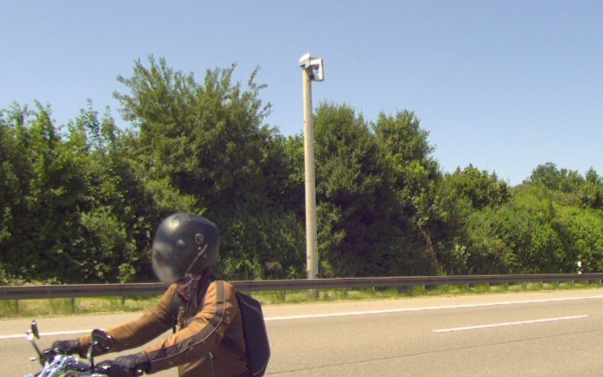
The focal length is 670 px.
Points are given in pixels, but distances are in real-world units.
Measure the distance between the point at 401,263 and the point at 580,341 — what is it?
20.2 meters

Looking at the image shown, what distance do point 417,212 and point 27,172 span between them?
19.1 m

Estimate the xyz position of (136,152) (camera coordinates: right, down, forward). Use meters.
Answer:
(-6.22, -1.28, 25.91)

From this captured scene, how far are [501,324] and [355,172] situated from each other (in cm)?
1656

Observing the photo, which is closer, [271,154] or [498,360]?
[498,360]

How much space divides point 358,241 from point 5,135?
15744mm

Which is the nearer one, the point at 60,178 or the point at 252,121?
the point at 60,178

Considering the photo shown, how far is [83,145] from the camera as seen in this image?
26.3 metres

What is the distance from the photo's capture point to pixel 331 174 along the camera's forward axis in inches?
1208

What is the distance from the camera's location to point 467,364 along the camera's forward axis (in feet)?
29.3

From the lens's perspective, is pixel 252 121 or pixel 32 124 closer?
pixel 32 124

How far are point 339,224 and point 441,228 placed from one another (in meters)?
8.04

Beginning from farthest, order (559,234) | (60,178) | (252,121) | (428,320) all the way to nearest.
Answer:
(559,234), (252,121), (60,178), (428,320)

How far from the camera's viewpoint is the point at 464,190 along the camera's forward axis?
39373 millimetres

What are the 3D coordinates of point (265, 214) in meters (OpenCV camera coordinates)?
(-1.54, 1.09, 28.73)

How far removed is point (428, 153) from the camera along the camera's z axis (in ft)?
121

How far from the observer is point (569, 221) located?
42.1 metres

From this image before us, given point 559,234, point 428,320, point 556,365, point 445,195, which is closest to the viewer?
point 556,365

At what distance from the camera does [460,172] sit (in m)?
41.3

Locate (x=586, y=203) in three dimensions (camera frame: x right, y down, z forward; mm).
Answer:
(20890, 1080, 49282)

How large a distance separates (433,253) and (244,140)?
36.5 feet

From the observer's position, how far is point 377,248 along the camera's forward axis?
103 ft

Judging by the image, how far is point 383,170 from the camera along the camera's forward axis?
31.2 meters
